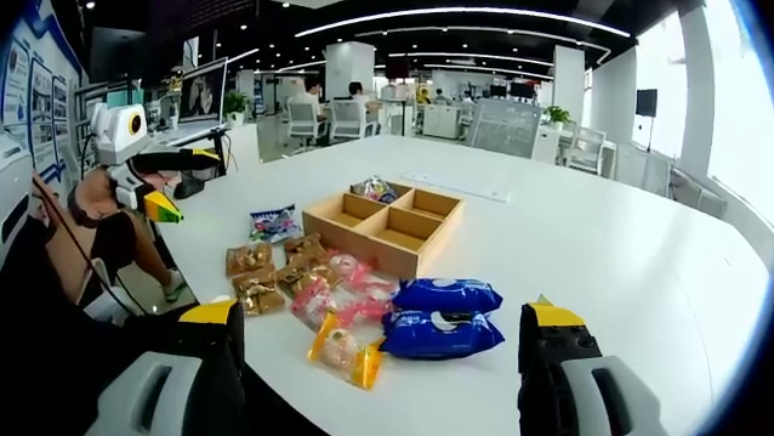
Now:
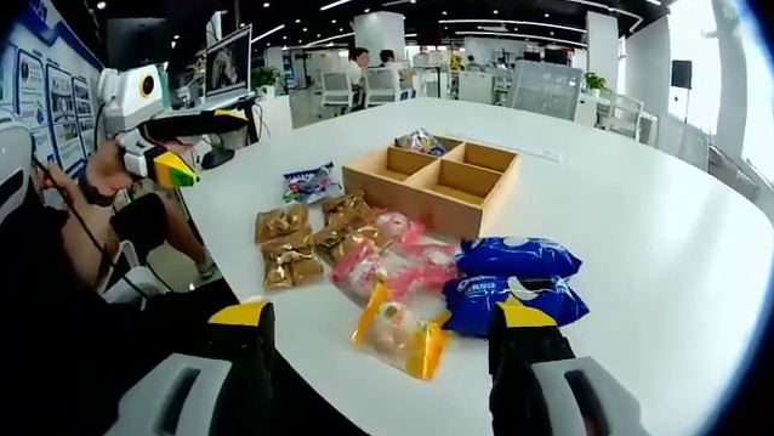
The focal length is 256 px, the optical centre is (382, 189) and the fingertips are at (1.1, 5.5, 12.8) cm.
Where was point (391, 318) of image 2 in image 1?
[338, 341]
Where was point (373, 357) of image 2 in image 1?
[324, 371]
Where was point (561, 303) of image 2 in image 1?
[477, 333]
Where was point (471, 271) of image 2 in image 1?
[405, 306]
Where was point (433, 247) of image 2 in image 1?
[375, 285]
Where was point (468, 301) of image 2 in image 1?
[398, 330]
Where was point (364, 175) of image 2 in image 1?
[320, 220]
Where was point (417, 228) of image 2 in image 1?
[364, 268]
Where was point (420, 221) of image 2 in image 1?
[367, 262]
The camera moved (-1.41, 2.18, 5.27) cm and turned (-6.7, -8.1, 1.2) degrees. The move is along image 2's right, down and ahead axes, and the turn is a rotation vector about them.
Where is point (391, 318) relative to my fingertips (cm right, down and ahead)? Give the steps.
Match in image 1: (338, 341)
Lens distortion: too large to triangulate
Depth ≈ 16.3 cm
Right of the camera ≈ 0.7 cm
Down from the camera ≈ 9.0 cm
From the fingertips = (right, down, depth) − fingertips = (0.7, 9.0, 16.3) − (1.1, 5.5, 12.8) = (-0.4, 3.5, 3.5) cm
Between the fingers? no
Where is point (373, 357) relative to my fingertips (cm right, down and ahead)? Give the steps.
Match in image 1: (324, 371)
Lens distortion: too large to triangulate
Depth ≈ 15.7 cm
Right of the camera ≈ -0.7 cm
Down from the camera ≈ 12.2 cm
From the fingertips = (right, down, depth) − fingertips = (-0.7, 12.2, 15.7) − (1.1, 5.5, 12.8) = (-1.8, 6.7, 2.9) cm
Between the fingers? no
